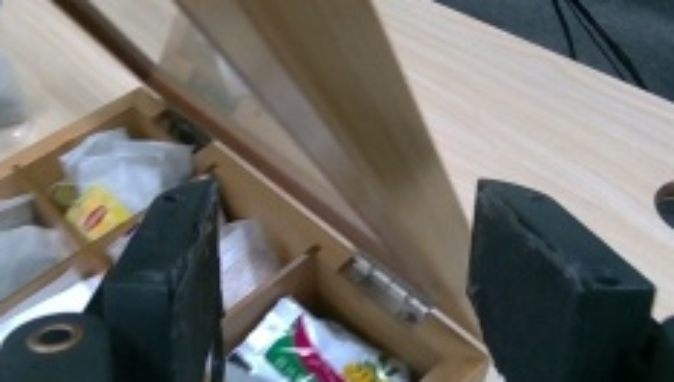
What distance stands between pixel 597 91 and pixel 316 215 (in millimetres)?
282

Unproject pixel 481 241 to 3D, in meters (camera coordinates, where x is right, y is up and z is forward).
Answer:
(0.022, -0.008, 0.097)

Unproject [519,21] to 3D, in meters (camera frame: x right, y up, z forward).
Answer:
(0.468, 0.439, 1.661)

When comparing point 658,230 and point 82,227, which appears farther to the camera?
point 658,230

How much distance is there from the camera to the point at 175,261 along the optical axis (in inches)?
2.87

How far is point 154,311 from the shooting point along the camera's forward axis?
6.8cm

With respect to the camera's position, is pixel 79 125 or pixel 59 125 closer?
pixel 79 125

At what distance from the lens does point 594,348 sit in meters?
0.07

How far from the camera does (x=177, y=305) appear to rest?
0.07m

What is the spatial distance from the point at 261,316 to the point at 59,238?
108 millimetres

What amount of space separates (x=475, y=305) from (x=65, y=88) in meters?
0.43

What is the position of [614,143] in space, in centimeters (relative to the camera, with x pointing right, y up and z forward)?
(17.8, 3.1, 41.7)

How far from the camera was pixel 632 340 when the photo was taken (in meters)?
0.07

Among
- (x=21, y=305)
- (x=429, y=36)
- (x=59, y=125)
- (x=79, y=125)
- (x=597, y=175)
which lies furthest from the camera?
(x=429, y=36)

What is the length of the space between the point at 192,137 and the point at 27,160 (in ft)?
0.27

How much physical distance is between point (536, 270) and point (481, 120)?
1.196ft

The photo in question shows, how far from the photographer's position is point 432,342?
233 mm

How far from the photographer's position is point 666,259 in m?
0.35

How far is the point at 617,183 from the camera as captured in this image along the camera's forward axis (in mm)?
393

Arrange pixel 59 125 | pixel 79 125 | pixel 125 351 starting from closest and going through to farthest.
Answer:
pixel 125 351
pixel 79 125
pixel 59 125

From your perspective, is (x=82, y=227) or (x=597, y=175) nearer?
(x=82, y=227)

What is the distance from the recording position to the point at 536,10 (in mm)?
1696
